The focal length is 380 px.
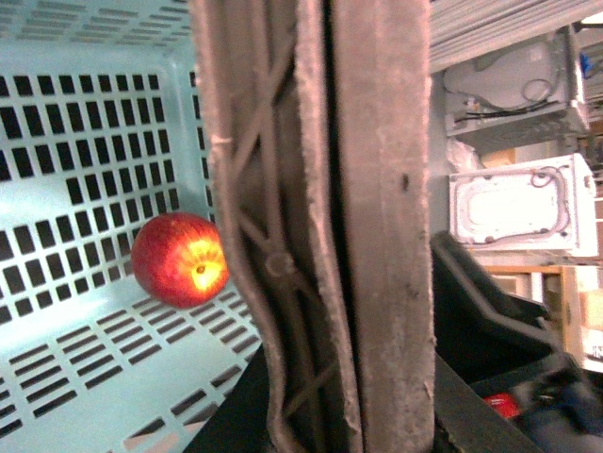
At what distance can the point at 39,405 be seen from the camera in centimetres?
23.4

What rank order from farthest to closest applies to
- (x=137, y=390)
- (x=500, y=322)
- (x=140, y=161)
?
(x=140, y=161) → (x=137, y=390) → (x=500, y=322)

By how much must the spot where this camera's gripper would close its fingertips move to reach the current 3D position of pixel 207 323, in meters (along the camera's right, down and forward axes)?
(-0.083, 0.052, 0.195)

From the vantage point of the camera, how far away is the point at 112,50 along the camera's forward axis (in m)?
0.276

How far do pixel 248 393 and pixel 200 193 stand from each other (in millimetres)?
285

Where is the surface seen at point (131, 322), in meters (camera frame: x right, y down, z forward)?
(-0.137, 0.074, 0.303)

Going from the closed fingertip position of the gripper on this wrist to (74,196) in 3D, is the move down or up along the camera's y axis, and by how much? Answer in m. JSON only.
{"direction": "up", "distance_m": 0.047}

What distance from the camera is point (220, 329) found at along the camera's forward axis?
0.954ft

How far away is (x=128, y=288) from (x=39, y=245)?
3.03 inches

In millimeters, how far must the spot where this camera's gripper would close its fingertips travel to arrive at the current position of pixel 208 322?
218

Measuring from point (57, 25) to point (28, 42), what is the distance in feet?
0.099

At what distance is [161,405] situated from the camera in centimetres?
23.6

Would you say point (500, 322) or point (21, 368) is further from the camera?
point (21, 368)

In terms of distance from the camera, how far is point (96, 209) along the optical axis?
29.5cm

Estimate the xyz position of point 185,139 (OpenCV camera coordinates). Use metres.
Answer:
(-0.101, -0.080, 0.326)

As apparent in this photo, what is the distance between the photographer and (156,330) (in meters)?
0.292

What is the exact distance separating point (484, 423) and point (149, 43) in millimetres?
316

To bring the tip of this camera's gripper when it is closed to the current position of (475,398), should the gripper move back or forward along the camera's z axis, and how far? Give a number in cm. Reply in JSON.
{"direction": "back", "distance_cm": 3.3}

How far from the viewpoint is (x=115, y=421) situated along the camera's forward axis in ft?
0.743

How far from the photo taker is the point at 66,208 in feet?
0.916

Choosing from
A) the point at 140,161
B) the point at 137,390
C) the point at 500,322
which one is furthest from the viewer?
the point at 140,161

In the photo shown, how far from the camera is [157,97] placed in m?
0.307

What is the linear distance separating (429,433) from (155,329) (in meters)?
0.271

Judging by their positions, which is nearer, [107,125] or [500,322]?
[500,322]

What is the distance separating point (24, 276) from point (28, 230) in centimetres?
3.4

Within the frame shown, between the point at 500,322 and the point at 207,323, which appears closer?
the point at 500,322

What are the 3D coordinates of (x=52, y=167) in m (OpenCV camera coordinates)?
(-0.179, -0.045, 0.268)
